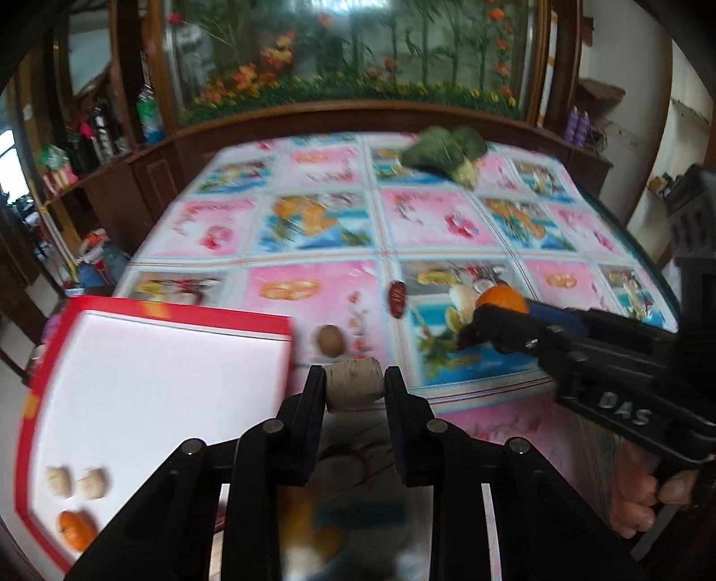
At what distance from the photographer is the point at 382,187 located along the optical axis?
367 millimetres

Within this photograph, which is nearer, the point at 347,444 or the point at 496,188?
the point at 347,444

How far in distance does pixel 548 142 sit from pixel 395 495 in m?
1.599

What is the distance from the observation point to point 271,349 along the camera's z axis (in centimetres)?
20.2

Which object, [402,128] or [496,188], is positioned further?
[402,128]

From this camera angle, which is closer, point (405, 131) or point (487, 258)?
point (487, 258)

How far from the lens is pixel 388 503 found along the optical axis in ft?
0.432

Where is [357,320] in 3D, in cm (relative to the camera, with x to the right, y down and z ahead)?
(0.2, 1.4, 22.0)

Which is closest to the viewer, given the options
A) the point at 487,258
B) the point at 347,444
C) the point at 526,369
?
the point at 347,444

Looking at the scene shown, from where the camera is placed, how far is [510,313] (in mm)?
121

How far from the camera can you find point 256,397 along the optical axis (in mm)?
175

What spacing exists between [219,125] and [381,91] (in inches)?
29.34

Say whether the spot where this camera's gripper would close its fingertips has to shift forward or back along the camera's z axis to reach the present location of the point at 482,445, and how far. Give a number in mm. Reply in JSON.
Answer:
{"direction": "back", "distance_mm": 58}

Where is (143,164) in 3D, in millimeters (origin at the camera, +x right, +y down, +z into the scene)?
(-1011, -661, 900)

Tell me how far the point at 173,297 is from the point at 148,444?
0.485ft

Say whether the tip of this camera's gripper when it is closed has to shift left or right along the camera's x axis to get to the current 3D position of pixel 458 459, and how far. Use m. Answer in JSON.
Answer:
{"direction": "right", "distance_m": 0.028}

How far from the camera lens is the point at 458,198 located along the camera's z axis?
354mm

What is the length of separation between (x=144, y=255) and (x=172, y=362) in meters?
0.176

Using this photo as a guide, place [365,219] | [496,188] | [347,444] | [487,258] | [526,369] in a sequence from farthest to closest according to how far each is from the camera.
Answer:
1. [496,188]
2. [365,219]
3. [487,258]
4. [526,369]
5. [347,444]

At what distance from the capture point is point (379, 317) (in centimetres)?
22.1

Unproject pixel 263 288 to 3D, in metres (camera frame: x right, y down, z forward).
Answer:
(-0.084, -0.013, 0.243)

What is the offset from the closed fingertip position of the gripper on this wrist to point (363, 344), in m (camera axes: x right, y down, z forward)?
(0.006, -0.003, 0.075)

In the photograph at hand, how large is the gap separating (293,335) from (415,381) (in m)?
0.098

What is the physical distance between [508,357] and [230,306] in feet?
0.786

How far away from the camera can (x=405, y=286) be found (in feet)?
0.741

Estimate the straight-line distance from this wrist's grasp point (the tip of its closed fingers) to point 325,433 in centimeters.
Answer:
6.1

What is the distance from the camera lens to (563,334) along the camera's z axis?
90mm
